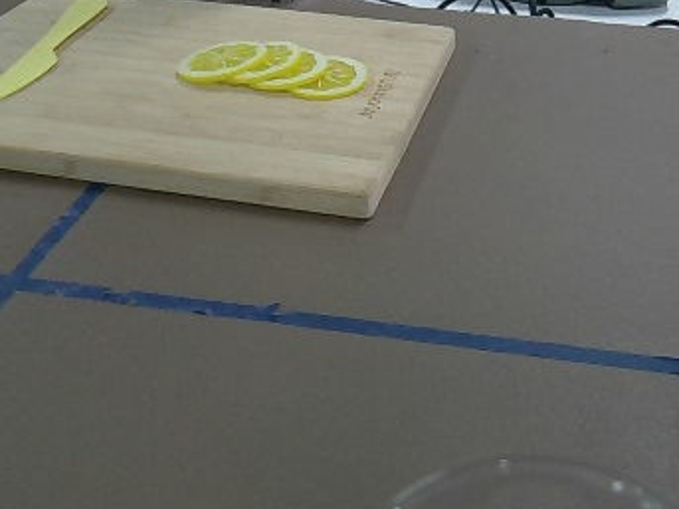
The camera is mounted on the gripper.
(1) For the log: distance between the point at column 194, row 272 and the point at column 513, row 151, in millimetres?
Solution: approximately 210 mm
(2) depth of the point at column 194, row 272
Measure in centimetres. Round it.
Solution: approximately 47 cm
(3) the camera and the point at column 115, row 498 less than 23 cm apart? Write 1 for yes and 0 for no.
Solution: 0
